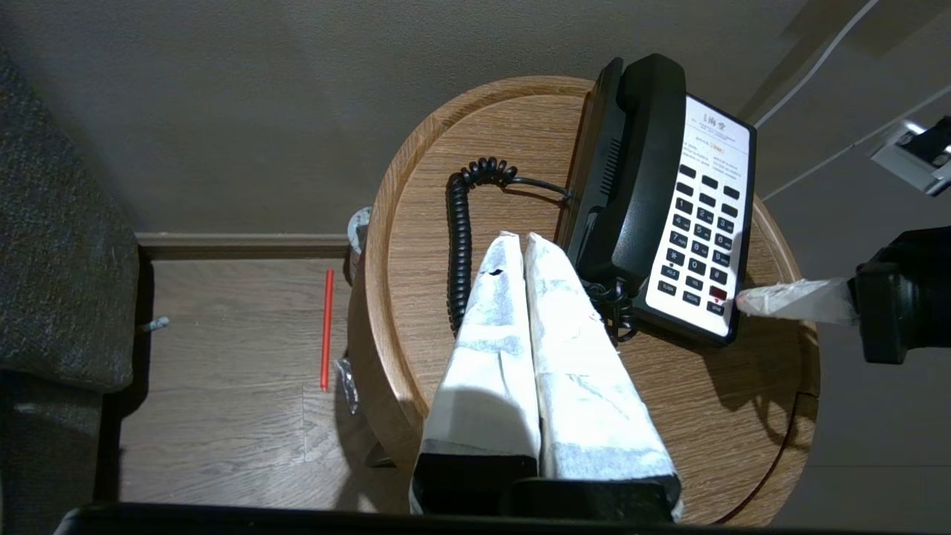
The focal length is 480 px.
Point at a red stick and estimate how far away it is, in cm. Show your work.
Pixel: (328, 284)
Endpoints: (324, 391), (330, 269)
Span in pixels = sqrt((330 - 324)^2 + (391 - 269)^2) = 122 px
Real span: about 23.7 cm
Depth = focal length * real span / span in pixels = 480 * 23.7 / 122 = 93.2 cm
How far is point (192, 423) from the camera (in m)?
0.748
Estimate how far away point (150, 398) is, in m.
0.749
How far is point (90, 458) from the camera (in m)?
0.598
